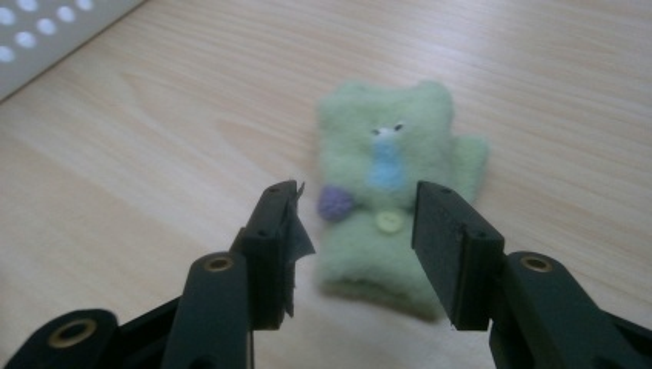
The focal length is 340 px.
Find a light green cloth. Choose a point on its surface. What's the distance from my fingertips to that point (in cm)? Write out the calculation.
Where the fingertips would meet: pixel (351, 203), depth ≈ 11.2 cm
Light green cloth: pixel (389, 148), depth ≈ 15.0 cm
Forward = object depth - fingertip depth = 15.0 - 11.2 = 3.8 cm
Right of the fingertips ≈ 2.0 cm
Down from the fingertips ≈ -2.3 cm
Straight-line distance = sqrt(forward^2 + right^2 + down^2) = sqrt(3.8^2 + 2.0^2 + (-2.3)^2) = 4.9 cm
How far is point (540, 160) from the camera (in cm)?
17.2
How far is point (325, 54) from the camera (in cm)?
22.2
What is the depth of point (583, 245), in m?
0.149
